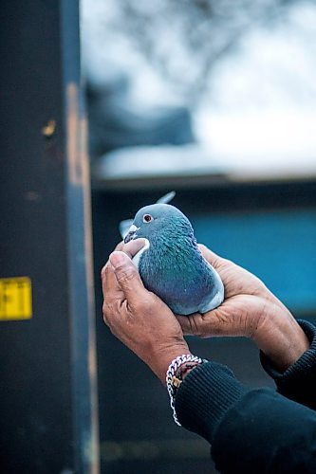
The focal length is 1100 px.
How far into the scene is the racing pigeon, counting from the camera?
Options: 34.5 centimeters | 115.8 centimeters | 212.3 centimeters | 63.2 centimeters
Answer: 115.8 centimeters
